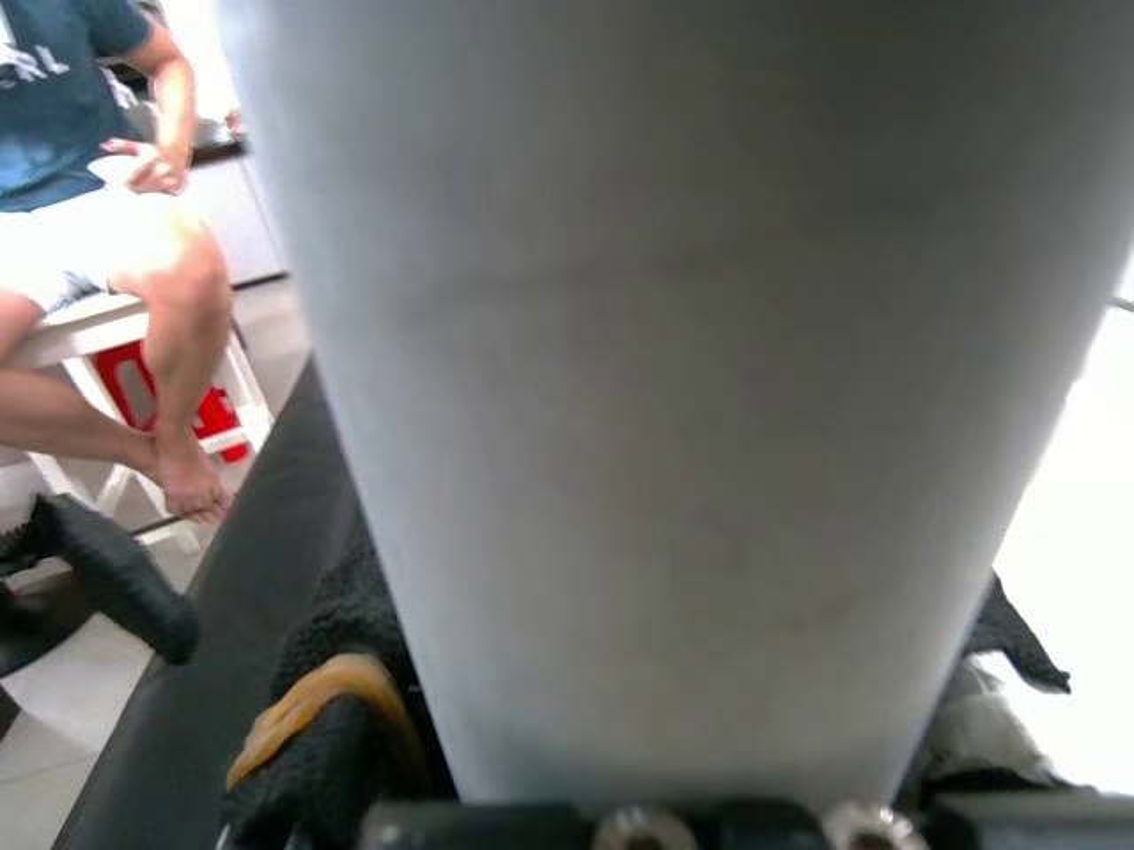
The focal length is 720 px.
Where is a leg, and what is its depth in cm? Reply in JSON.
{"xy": [691, 390], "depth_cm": 5.1}
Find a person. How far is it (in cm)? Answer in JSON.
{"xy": [87, 215], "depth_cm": 98.9}
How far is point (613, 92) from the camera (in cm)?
4.4
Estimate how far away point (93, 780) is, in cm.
26.8
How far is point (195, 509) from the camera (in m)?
1.157
